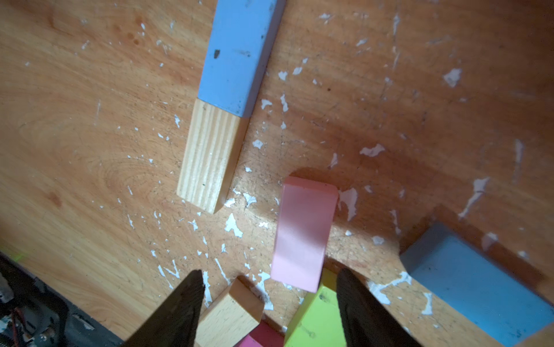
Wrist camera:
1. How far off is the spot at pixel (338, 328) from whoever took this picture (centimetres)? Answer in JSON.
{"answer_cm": 11.9}
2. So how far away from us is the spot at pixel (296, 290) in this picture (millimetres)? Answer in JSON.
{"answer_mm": 138}
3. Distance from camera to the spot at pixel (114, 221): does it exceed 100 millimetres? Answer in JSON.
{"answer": true}
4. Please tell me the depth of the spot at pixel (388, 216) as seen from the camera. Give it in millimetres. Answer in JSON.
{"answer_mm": 112}
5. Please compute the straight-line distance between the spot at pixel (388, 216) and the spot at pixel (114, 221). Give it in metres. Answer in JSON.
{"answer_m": 0.215}
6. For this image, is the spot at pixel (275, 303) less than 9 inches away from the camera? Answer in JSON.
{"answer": true}
